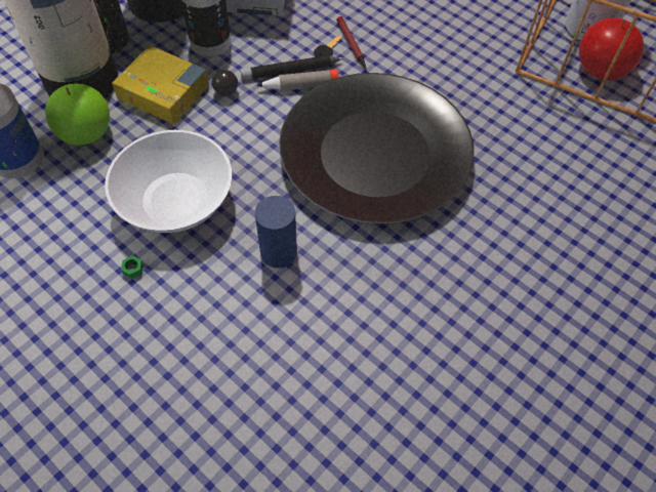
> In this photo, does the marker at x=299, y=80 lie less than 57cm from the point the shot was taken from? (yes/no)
no
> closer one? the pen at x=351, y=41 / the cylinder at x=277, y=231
cylinder
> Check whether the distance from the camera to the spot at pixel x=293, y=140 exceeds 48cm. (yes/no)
yes
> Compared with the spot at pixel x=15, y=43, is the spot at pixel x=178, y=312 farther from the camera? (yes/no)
no
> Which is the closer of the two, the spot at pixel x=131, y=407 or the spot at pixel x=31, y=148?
spot at pixel x=131, y=407
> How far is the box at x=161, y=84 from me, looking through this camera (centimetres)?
78.5
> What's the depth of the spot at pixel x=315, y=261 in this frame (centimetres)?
69.3
